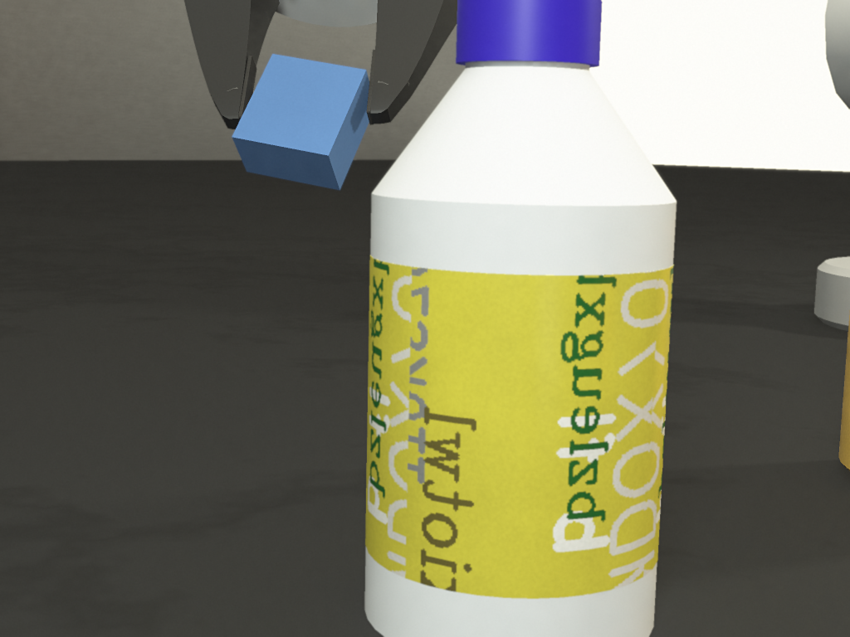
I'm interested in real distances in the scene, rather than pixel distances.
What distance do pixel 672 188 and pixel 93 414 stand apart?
2341 mm

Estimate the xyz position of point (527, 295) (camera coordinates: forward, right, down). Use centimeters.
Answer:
(23.0, 1.9, -0.4)

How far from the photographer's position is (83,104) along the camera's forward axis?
3.82 m

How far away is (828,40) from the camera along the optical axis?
2.270ft

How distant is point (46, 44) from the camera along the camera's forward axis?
3695 mm

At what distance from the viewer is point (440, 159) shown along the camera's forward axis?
238mm

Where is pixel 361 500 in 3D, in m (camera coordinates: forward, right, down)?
(0.350, -0.018, 0.052)

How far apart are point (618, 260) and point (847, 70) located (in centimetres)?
51.9

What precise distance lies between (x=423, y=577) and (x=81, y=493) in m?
0.14

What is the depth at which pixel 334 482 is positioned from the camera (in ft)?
1.21

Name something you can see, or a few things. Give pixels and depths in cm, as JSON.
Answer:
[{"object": "block", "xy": [304, 121], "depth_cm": 35.3}]

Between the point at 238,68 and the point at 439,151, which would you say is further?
the point at 238,68

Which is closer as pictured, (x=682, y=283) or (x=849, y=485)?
(x=849, y=485)

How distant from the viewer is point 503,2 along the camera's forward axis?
0.24m

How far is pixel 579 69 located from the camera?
24.7cm

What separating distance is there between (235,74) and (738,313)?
0.46 meters

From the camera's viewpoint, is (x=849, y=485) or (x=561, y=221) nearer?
(x=561, y=221)

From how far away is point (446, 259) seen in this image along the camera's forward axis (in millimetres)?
233
